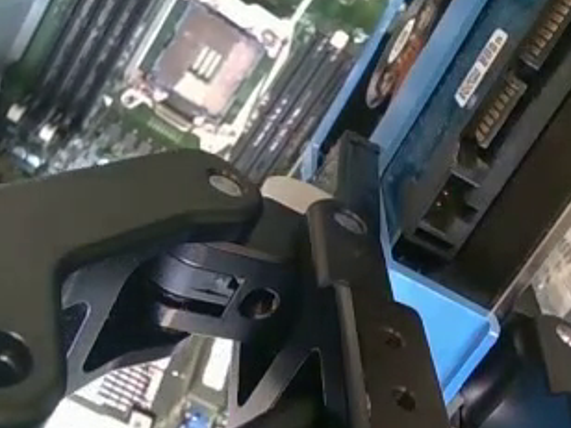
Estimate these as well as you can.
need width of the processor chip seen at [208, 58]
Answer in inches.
2.0
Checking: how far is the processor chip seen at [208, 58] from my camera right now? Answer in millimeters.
458
